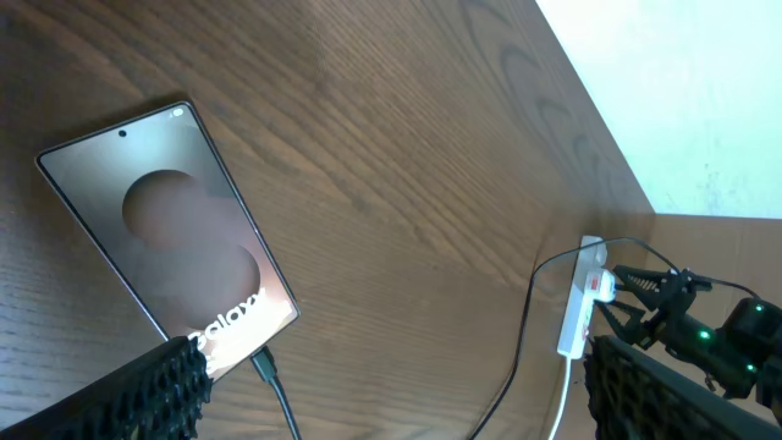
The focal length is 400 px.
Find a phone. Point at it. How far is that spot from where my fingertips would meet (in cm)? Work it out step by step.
Where the fingertips would meet: pixel (390, 361), depth ≈ 9.5 cm
Phone: pixel (139, 177), depth ≈ 21.1 cm
Forward = object depth - fingertip depth = 21.1 - 9.5 = 11.6 cm
Right of the fingertips ≈ -13.6 cm
Down from the fingertips ≈ -5.7 cm
Distance = sqrt(forward^2 + right^2 + down^2) = sqrt(11.6^2 + (-13.6)^2 + (-5.7)^2) = 18.8 cm
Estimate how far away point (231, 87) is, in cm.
24.9
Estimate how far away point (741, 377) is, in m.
0.512
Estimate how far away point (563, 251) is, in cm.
63.4
